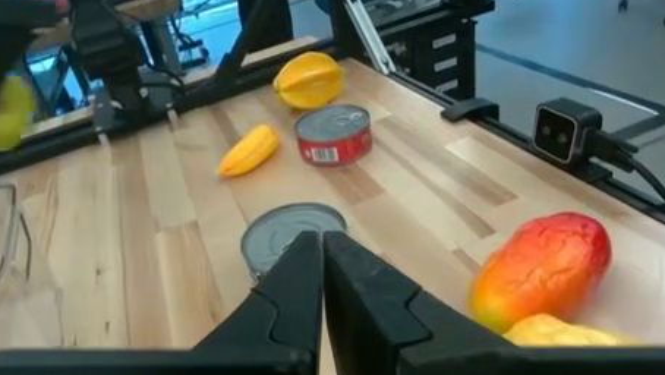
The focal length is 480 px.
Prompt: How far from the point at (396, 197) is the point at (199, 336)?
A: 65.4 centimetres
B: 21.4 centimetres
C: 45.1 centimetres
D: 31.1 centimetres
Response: B

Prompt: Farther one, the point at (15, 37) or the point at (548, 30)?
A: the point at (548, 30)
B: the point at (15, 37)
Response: A

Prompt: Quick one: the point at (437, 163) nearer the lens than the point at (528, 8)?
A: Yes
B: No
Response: A

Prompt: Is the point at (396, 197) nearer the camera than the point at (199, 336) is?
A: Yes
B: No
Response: B

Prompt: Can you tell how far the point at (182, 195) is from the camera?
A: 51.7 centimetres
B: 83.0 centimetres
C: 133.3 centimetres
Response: A

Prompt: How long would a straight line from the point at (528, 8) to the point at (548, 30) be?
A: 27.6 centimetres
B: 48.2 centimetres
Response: B

